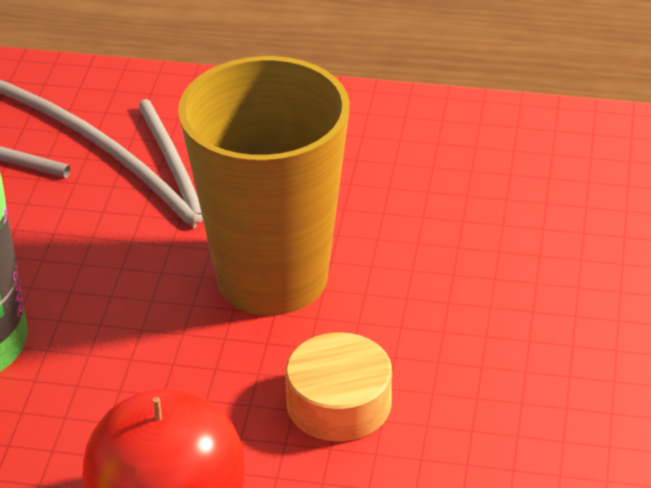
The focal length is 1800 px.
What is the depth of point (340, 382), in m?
0.735
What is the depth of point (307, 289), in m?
0.792
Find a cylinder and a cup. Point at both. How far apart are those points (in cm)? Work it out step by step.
Cylinder: at (338, 386), depth ≈ 73.3 cm
Cup: at (270, 193), depth ≈ 73.9 cm
Offset across the image ≈ 8.3 cm
Depth offset = 73.9 - 73.3 = 0.6 cm
Distance = sqrt(offset across the image^2 + depth offset^2) = sqrt(8.3^2 + 0.6^2) = 8.3 cm
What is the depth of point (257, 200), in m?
0.742
